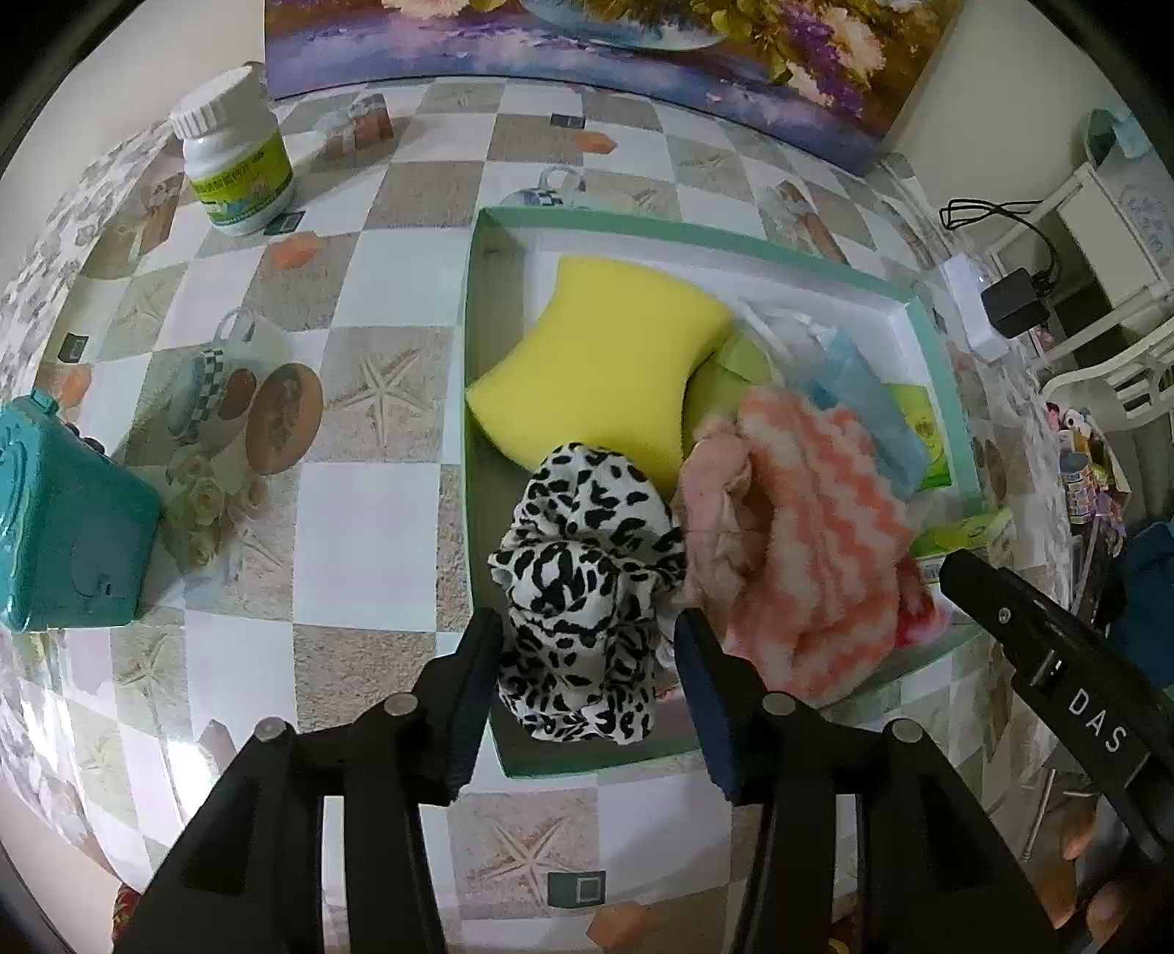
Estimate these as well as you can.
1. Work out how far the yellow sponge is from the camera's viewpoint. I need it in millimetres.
About 147 millimeters.
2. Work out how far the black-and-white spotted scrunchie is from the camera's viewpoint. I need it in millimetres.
About 102 millimeters.
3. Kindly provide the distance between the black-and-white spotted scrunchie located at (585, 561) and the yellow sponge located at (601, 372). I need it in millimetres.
About 73 millimeters.
